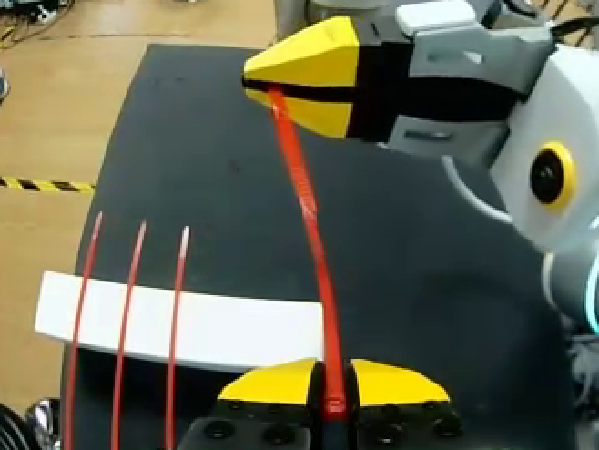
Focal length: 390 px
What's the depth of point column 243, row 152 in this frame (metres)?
0.544 metres from the camera.

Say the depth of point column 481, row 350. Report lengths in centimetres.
Approximately 45.5 centimetres.

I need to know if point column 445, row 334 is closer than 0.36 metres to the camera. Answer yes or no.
no

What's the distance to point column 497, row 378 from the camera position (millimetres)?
Looks like 440 millimetres.

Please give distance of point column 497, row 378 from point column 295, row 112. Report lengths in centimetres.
They're about 46.2 centimetres apart.

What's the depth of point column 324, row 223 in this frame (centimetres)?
I'd say 51.0 centimetres.

